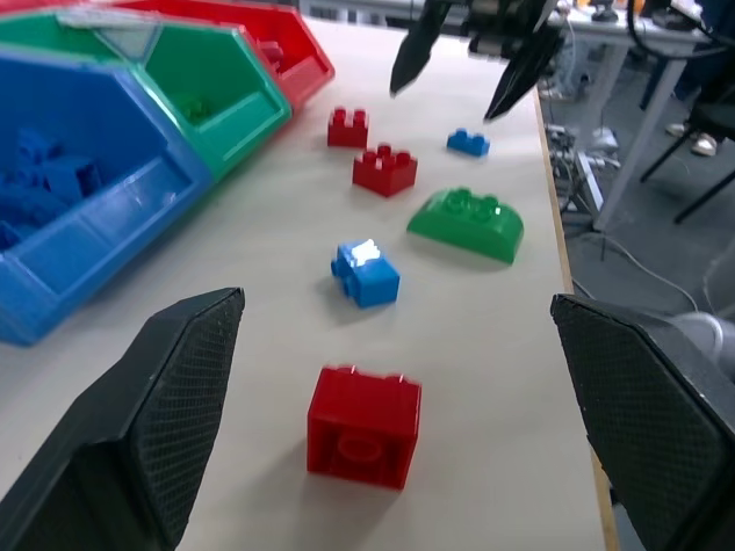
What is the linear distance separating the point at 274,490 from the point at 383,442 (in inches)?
1.57

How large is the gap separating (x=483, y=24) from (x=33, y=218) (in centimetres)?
31.1

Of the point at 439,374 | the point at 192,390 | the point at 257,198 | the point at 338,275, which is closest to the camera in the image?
the point at 192,390

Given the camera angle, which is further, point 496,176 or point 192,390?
point 496,176

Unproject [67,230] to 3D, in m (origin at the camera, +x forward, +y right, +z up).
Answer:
(0.170, -0.112, 0.017)

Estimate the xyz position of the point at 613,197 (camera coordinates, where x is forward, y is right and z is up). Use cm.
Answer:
(160.3, 86.6, 27.4)

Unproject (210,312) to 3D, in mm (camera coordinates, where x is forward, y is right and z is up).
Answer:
(83, -29, -7)

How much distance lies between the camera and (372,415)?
13.0 centimetres

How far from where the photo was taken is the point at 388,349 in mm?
194

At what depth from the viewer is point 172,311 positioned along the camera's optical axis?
0.081 meters

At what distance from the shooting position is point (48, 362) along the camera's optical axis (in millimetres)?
174

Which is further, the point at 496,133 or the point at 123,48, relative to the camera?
the point at 496,133

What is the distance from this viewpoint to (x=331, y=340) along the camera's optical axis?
0.644 ft

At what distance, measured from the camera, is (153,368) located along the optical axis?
0.212ft

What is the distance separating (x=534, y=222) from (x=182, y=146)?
0.689 feet

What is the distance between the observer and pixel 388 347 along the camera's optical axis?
0.640 ft

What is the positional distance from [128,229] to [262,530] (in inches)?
5.17

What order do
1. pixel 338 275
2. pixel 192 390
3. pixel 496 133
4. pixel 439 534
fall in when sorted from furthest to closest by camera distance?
pixel 496 133 → pixel 338 275 → pixel 439 534 → pixel 192 390

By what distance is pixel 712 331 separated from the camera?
0.374 m

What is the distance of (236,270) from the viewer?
0.749ft

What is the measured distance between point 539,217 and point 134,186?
0.768 ft
